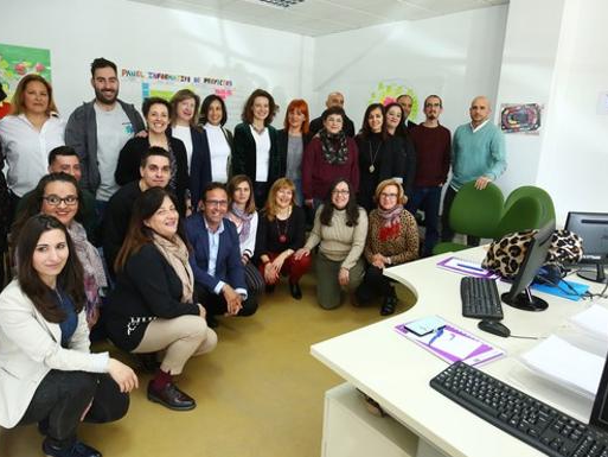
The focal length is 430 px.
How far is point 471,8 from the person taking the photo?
14.5ft

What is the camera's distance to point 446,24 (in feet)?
15.2

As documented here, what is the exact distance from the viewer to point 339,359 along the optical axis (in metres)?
1.37

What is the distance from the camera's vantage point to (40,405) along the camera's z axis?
4.98 ft

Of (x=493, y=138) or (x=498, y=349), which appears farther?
(x=493, y=138)

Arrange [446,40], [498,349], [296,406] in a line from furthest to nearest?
[446,40]
[296,406]
[498,349]

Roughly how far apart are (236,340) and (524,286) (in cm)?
173

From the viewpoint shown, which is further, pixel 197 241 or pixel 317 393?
pixel 197 241

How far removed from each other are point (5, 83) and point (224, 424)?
3.79 meters

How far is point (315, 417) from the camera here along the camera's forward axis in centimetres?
211

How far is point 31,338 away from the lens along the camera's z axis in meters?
1.44

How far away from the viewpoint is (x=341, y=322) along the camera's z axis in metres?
3.15

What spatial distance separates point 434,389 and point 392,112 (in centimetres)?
290

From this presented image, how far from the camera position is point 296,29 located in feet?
18.6

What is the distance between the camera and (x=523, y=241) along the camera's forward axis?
2132 millimetres

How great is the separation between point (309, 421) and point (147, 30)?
4.34m

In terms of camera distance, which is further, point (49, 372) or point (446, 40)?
point (446, 40)

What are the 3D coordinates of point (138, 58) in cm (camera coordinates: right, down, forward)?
(-180, -184, 459)

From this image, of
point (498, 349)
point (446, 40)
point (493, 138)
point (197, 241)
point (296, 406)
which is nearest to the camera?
point (498, 349)

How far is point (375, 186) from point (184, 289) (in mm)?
2184

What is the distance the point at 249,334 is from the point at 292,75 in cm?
428

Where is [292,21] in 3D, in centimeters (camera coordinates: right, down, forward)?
(-15, -253, 528)

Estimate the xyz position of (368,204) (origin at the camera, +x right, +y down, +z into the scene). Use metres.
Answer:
(0.57, -0.21, 3.93)
